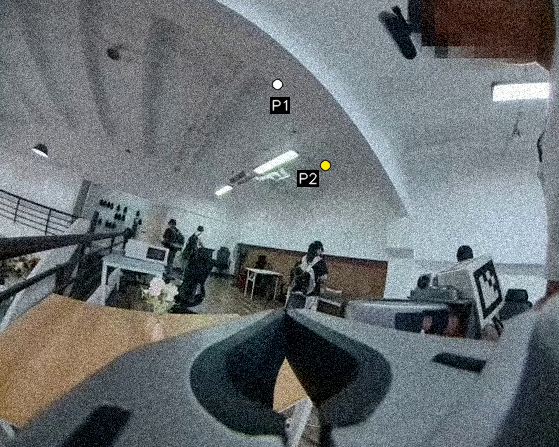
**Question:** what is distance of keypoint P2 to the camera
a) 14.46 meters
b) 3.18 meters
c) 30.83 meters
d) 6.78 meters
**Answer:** b

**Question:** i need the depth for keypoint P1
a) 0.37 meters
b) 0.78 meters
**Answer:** b

